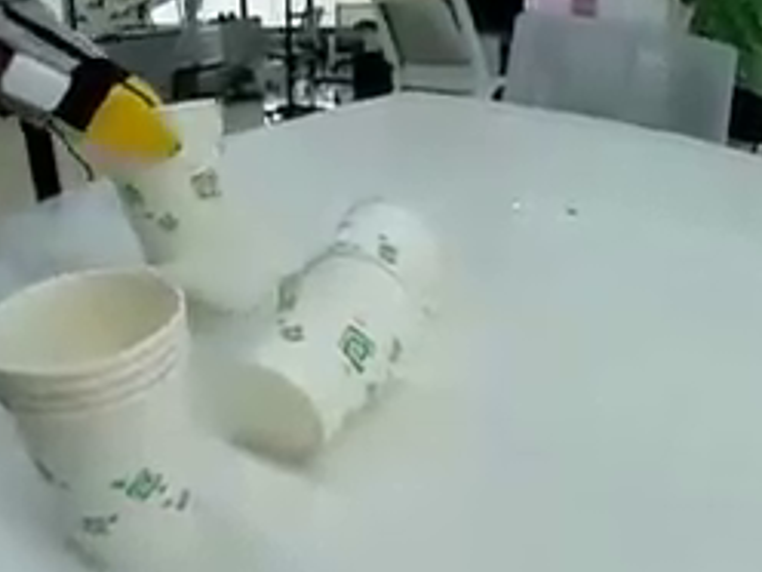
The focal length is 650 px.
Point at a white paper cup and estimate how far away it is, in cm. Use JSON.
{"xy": [324, 364], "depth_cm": 27.3}
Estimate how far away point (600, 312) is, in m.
0.412
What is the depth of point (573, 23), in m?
1.082
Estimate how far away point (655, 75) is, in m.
0.997
